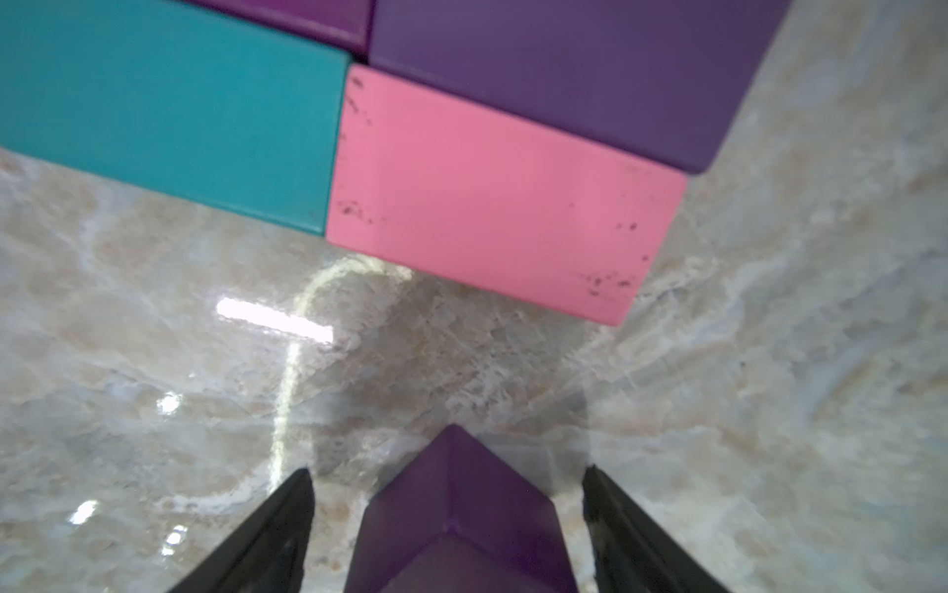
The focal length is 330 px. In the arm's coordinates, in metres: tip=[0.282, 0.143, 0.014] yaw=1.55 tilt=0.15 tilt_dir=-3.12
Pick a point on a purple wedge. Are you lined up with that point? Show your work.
Purple wedge: at (457, 518)
Spot straight below the gripper: (455, 486)
Offset right in the image: about 0.001 m
Offset up in the image: about 0.015 m, ignoring height (the point only appears below the landing spot because of the viewpoint)
Image right, in the arm's axes = (cos(yaw), sin(yaw)) = (cos(1.55), sin(1.55)) = (0.021, 1.000)
Image up, in the arm's axes = (-sin(yaw), cos(yaw)) = (-1.000, 0.021)
Move = offset right * image right + offset up * image up = 0.001 * (0.021, 1.000) + 0.015 * (-1.000, 0.021) = (-0.015, 0.001) m
Target = tip + move = (0.282, 0.143) + (-0.015, 0.001) = (0.267, 0.144) m
Distance to move = sqrt((-0.015)^2 + 0.001^2) = 0.015 m
Lined up (within 0.02 m)? 0.015 < 0.02, so yes
